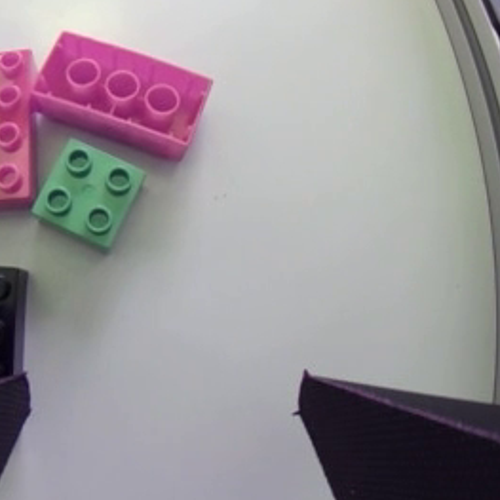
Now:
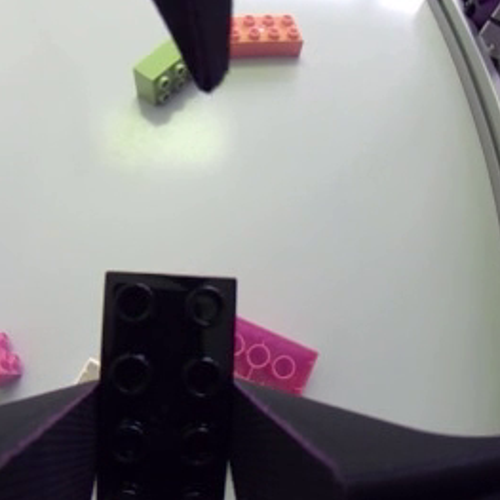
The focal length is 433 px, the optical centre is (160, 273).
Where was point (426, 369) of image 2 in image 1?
[373, 136]
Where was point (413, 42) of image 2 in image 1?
out of view
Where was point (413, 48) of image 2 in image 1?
out of view
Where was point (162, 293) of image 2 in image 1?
moved
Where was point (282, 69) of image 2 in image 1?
out of view
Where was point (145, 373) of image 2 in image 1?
moved
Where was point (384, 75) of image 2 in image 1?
out of view
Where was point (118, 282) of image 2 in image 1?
moved
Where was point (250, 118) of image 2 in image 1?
out of view
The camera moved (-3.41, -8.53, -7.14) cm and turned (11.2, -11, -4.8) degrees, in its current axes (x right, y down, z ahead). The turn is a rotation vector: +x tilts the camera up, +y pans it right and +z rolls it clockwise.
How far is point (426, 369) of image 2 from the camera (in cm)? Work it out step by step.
Match in image 1: (373, 136)
Lens distortion: too large to triangulate
Depth by eye ≈ 24.3 cm
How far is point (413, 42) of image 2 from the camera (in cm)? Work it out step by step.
Match in image 1: out of view, so can't triangulate
Depth by eye ≈ 31.0 cm
